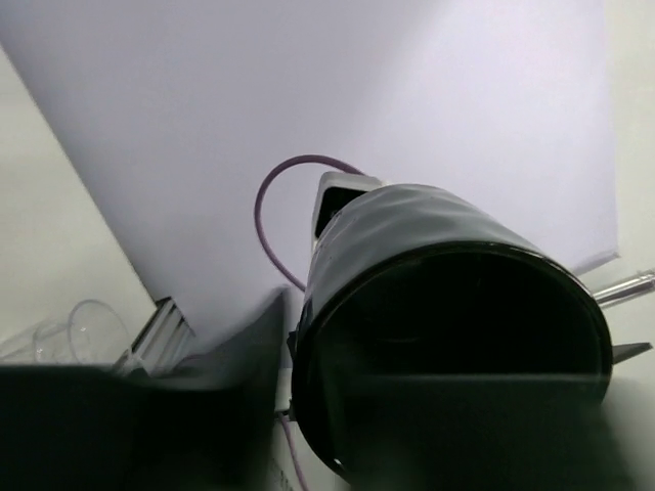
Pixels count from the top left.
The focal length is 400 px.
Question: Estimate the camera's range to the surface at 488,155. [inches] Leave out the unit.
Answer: 27

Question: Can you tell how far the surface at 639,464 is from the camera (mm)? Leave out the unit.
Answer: 29

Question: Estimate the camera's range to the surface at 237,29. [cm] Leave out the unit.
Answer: 59

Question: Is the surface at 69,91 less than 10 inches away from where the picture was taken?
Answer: no

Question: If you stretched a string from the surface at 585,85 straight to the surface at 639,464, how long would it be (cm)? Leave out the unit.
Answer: 82

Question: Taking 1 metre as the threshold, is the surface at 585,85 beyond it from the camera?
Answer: no

